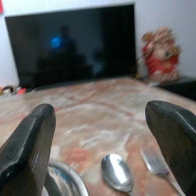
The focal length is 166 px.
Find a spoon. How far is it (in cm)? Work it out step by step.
Pixel: (116, 172)
Endpoints: (103, 177), (130, 170)
Span in pixels = sqrt((130 - 103)**2 + (177 - 170)**2) = 28 px
True span ~ 4.0 cm
Distance = focal length * true span / span in pixels = 166 * 4.0 / 28 = 23.7 cm
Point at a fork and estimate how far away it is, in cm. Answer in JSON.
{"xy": [157, 163], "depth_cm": 25.5}
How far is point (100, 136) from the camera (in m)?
0.359
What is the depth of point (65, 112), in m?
0.531
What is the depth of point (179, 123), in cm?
7.0
